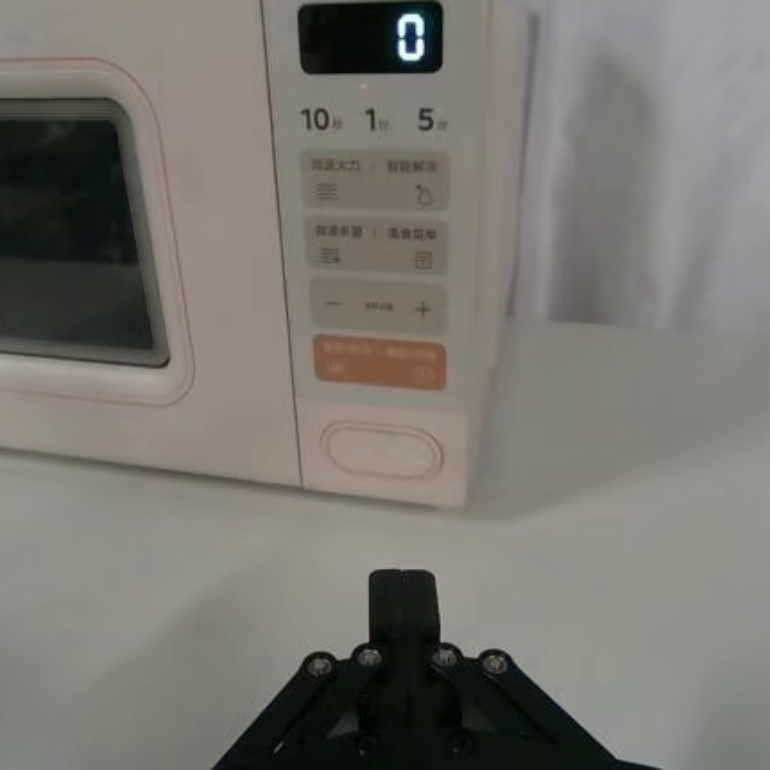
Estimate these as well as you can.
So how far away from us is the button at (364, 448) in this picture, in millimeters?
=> I'd estimate 328 millimeters.
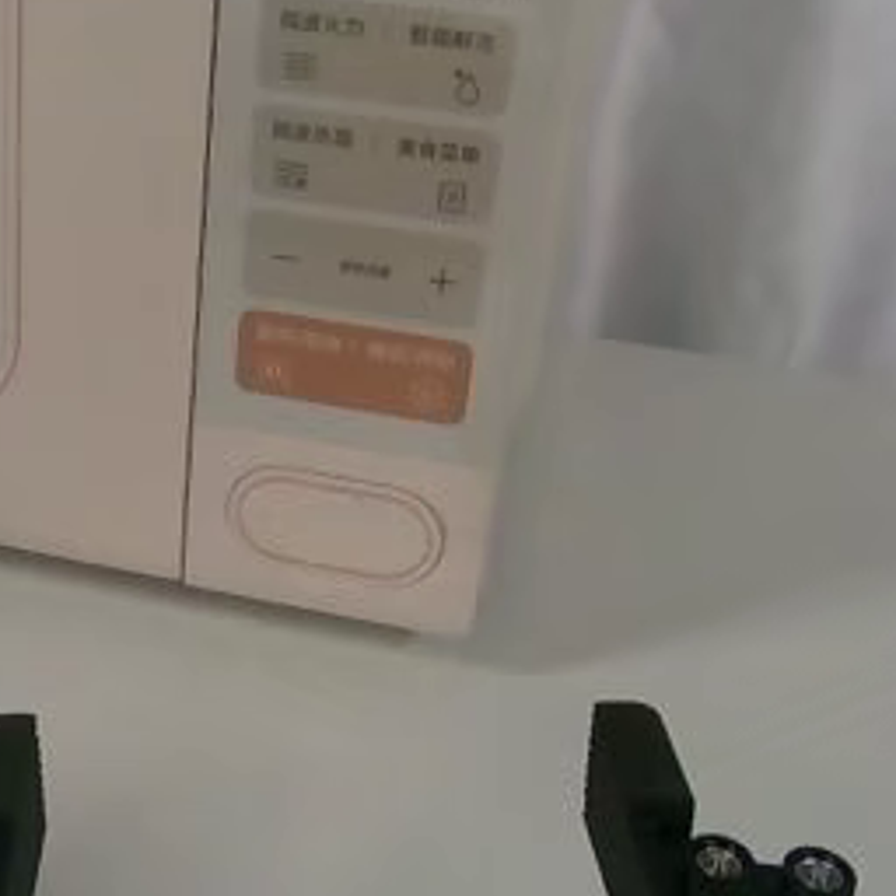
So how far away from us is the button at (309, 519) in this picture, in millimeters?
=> I'd estimate 364 millimeters.
